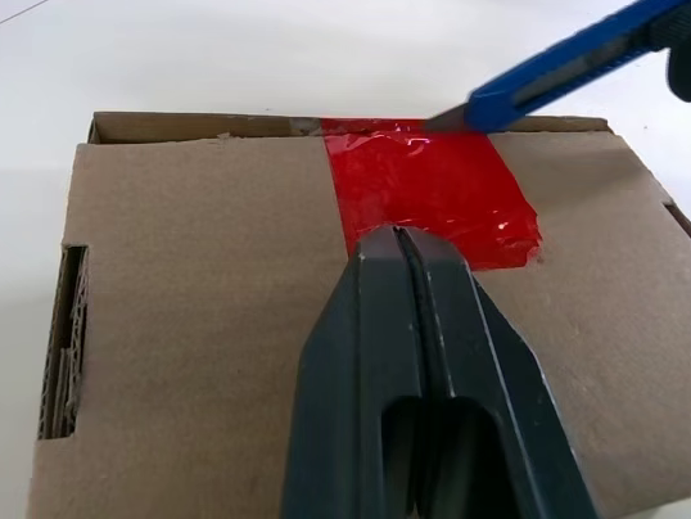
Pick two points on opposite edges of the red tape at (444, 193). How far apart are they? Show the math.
True span ≈ 5.1 cm
Opposite edges: (332, 180), (530, 204)
Span in the image = √((530 - 332)² + (204 - 180)²) = 199 px
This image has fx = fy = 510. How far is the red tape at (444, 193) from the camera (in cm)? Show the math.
Depth = focal length × true span / span in the image = 510 × 5.1 / 199 = 13.1 cm
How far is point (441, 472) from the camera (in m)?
0.061
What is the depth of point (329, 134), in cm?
13.1
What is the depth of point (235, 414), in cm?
8.2
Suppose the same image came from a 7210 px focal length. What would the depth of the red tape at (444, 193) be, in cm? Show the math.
Depth = focal length × true span / span in the image = 7210 × 5.1 / 199 = 184.8 cm
